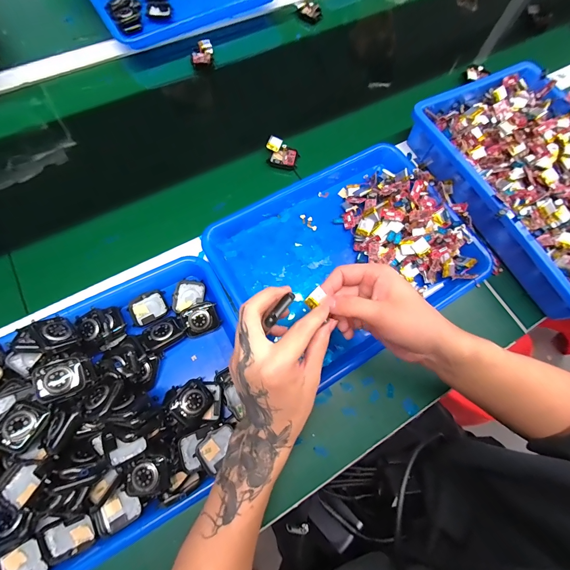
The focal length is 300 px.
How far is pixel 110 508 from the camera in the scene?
29.1 cm

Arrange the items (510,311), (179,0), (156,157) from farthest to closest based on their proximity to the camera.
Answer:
1. (156,157)
2. (179,0)
3. (510,311)

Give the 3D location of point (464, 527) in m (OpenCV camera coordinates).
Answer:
(0.181, 0.244, 0.297)

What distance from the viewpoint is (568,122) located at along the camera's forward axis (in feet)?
1.430

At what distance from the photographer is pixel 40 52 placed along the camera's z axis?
1.713 feet

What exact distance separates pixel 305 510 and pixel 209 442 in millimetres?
211

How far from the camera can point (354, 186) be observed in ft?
1.461

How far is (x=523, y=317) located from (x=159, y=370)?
1.577ft

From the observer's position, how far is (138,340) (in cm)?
34.0

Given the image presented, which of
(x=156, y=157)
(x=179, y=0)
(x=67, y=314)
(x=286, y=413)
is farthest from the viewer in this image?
(x=156, y=157)

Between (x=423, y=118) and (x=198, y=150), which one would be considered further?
(x=198, y=150)

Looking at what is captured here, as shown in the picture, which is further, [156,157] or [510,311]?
[156,157]

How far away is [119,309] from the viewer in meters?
0.356

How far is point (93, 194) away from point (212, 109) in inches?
18.74

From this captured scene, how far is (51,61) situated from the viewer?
1.721 ft

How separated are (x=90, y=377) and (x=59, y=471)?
3.30 inches

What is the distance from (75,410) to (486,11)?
1556 mm

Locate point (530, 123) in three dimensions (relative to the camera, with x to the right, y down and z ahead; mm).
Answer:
(369, -242, 445)

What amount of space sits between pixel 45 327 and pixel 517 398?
48.4 cm

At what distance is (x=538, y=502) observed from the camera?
9.39 inches

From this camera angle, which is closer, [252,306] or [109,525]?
[252,306]

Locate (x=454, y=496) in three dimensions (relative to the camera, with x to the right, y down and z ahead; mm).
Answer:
(182, 228, 317)

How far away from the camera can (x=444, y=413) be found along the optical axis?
1.598 ft
